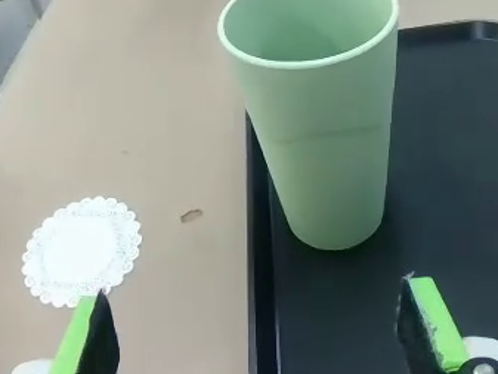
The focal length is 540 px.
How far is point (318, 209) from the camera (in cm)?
29.9
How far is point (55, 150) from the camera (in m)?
0.47
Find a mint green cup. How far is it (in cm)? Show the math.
Position in the image: (309, 36)
Endpoints: (245, 105), (390, 111)
Apparent size = sqrt((390 - 245)^2 + (111 - 105)^2) = 145 px
True size ≈ 7.3 cm
Distance = focal length * true size / apparent size = 540 * 7.3 / 145 = 27.2 cm
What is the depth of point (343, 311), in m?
0.30
